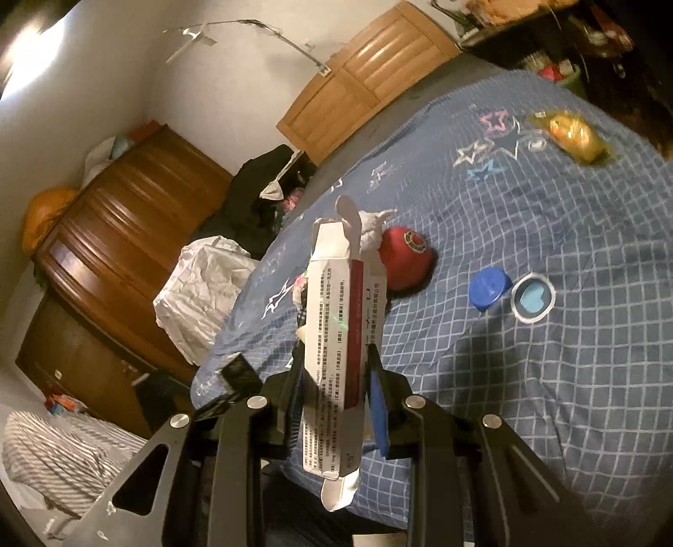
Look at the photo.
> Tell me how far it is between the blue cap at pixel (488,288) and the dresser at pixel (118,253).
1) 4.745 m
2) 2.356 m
2
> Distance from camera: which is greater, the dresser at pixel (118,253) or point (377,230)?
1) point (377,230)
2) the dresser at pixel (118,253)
2
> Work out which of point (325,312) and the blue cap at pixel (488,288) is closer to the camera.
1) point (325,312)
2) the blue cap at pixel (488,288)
1
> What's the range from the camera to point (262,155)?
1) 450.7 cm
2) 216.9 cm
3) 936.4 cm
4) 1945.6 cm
2
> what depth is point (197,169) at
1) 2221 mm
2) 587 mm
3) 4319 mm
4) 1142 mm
1
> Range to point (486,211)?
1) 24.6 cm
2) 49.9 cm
1
